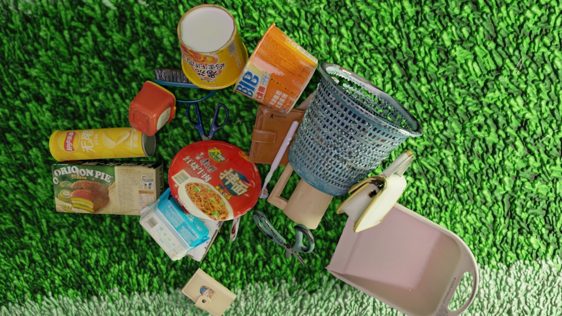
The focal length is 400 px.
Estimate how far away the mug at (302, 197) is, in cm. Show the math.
Opposite edges: (277, 181), (323, 216)
Physical size across the line of sight ≈ 12.4 cm
Apparent size = √((323 - 277)² + (216 - 181)²) = 58 px
Depth = focal length × physical size / apparent size = 400 × 12.4 / 58 = 85.5 cm
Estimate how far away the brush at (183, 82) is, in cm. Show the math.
Opposite edges: (154, 68), (207, 98)
Physical size across the line of sight ≈ 12.9 cm
Apparent size = √((207 - 154)² + (98 - 68)²) = 61 px
Depth = focal length × physical size / apparent size = 400 × 12.9 / 61 = 84.6 cm
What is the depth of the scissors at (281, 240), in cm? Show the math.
Opposite edges: (253, 218), (314, 247)
Physical size across the line of sight ≈ 14.7 cm
Apparent size = √((314 - 253)² + (247 - 218)²) = 68 px
Depth = focal length × physical size / apparent size = 400 × 14.7 / 68 = 86.5 cm
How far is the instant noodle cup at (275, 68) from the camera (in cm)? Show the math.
Opposite edges: (293, 40), (257, 101)
Physical size across the line of sight ≈ 13.5 cm
Apparent size = √((293 - 257)² + (101 - 40)²) = 71 px
Depth = focal length × physical size / apparent size = 400 × 13.5 / 71 = 76.1 cm
